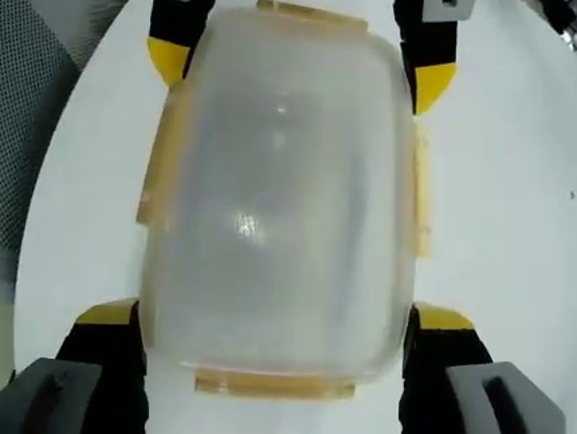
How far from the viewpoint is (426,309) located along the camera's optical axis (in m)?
0.099

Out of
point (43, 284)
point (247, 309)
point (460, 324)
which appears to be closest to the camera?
point (460, 324)

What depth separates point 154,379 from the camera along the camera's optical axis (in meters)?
0.148

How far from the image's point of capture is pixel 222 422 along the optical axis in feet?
0.495

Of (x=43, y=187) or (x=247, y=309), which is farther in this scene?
(x=43, y=187)

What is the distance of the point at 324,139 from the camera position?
116 mm

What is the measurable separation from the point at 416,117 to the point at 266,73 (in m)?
0.148

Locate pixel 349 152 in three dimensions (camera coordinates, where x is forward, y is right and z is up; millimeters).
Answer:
(117, 26, 27)

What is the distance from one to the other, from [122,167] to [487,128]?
0.320 m

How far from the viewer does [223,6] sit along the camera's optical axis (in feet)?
0.636

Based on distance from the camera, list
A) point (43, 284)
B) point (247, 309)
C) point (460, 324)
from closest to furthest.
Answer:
point (460, 324) → point (247, 309) → point (43, 284)

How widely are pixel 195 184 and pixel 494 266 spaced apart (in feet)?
0.809

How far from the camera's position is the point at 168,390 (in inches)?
5.85

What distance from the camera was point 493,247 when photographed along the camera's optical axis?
0.671 ft

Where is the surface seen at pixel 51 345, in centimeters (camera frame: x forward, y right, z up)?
(13.6, -16.4, -10.1)

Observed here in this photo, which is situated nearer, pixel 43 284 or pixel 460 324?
pixel 460 324

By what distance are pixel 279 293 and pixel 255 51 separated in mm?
106

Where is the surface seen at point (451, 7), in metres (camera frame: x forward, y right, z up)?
(0.073, 0.065, 0.076)

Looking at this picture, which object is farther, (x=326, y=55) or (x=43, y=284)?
(x=43, y=284)

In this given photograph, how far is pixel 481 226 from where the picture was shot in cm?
20.4

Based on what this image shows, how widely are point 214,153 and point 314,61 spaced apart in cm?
6.4

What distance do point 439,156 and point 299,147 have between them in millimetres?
150

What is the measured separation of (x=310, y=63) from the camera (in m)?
0.118
